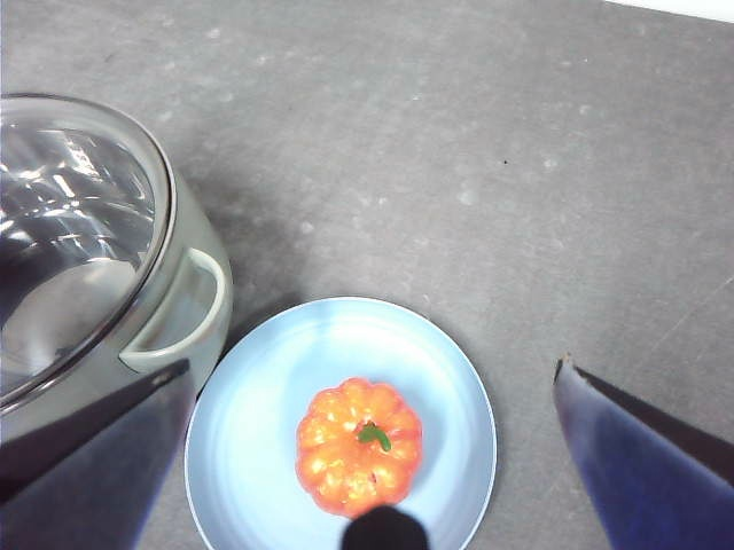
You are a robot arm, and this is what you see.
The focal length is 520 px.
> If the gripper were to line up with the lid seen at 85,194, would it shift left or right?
Left.
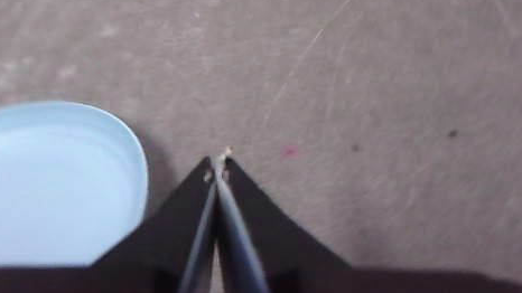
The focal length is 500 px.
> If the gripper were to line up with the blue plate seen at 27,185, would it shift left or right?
Left.
